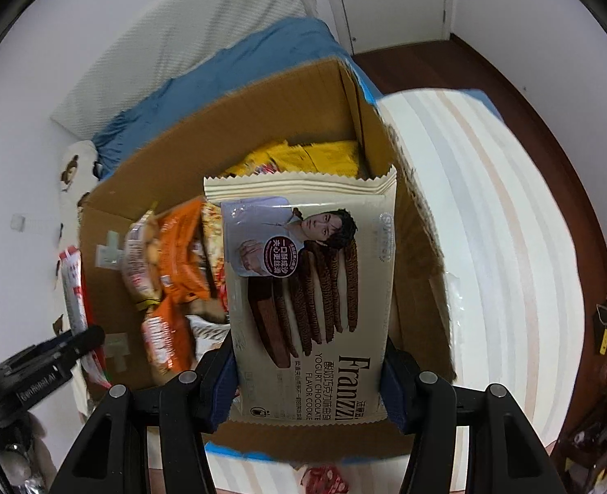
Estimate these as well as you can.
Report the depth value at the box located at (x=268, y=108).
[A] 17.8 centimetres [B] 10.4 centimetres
A
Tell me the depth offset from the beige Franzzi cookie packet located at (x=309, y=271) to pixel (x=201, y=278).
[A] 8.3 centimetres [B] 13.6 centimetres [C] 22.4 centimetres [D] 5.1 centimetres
B
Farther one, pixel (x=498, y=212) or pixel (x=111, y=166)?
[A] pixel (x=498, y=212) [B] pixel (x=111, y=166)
B
